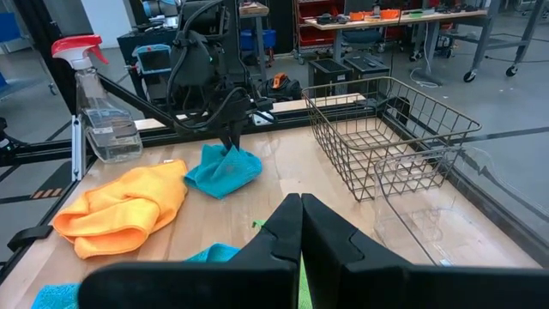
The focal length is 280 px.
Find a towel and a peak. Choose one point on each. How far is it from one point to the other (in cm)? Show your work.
Towel: pixel (218, 172), depth ≈ 51.6 cm
Peak: pixel (228, 154), depth ≈ 51.5 cm
Offset across the image ≈ 3.7 cm
Depth offset = 51.6 − 51.5 = 0.1 cm
Total distance = √(offset across the image² + depth offset²) = √(3.7² + 0.1²) = 3.7 cm
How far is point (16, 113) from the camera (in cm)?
338.3
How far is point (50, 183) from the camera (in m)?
2.15
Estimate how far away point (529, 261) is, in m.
0.36
